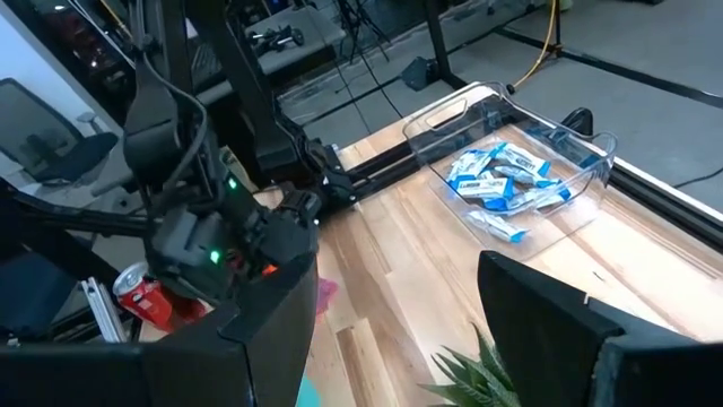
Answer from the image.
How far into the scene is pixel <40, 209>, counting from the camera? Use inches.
Pixel <40, 209> sits about 19.2 in away.
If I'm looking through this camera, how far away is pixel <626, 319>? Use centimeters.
Somewhere near 6.6 cm.
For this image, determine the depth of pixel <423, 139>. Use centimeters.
I'd estimate 67.6 cm.
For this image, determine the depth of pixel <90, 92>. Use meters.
Somewhere near 2.864 m.
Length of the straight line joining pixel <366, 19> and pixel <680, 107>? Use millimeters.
It's about 2705 mm.
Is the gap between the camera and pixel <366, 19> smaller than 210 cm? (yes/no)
no
